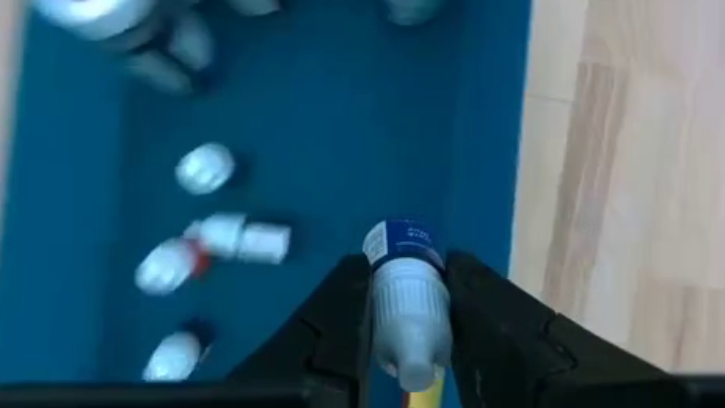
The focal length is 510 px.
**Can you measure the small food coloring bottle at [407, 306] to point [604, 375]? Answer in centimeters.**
Looks like 3.5 cm.

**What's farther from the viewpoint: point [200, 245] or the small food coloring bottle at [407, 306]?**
I'd go with point [200, 245].

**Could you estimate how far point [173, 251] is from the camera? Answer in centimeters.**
Looks like 21.2 cm.

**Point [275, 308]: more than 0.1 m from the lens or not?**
yes

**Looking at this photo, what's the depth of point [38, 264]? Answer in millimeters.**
About 201 mm from the camera.

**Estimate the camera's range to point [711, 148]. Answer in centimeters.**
About 25.3 cm from the camera.

